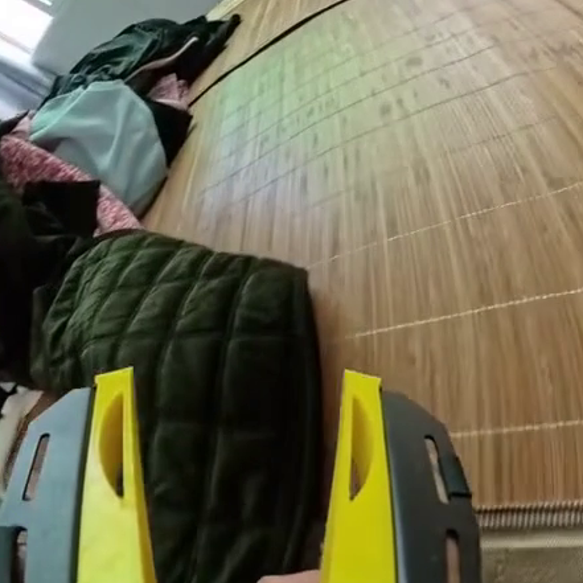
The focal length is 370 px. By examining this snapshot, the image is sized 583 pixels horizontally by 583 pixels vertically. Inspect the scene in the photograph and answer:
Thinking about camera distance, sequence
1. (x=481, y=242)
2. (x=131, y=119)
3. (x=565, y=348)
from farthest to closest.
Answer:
(x=131, y=119) > (x=481, y=242) > (x=565, y=348)

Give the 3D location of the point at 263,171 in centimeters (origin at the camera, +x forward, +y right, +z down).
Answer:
(43.0, -3.0, -14.2)

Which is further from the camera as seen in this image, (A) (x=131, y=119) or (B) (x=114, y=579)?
(A) (x=131, y=119)

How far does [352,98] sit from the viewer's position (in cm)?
39.6

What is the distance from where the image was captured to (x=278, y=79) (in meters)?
0.543

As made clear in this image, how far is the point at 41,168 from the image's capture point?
2.048ft

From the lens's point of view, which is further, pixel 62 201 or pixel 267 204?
pixel 62 201

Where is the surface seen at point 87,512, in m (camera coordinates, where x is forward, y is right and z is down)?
(0.058, -0.042, 0.044)

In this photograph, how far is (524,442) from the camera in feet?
0.508

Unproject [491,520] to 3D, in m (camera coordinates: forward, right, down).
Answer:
(0.144, 0.103, 0.104)

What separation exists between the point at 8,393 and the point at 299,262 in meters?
0.822

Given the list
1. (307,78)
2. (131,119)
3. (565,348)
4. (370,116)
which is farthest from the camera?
(131,119)

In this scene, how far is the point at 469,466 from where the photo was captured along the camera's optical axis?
0.163 meters

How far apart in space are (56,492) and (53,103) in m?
1.036

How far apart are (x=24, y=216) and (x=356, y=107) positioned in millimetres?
543

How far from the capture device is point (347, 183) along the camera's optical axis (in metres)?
0.330

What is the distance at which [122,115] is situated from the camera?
0.662 meters

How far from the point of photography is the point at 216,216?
450 millimetres

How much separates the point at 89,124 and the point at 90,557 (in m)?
0.822

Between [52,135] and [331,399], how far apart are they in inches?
31.42

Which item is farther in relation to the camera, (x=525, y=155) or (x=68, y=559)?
(x=525, y=155)

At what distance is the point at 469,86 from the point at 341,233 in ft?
0.621

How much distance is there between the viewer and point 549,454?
144mm
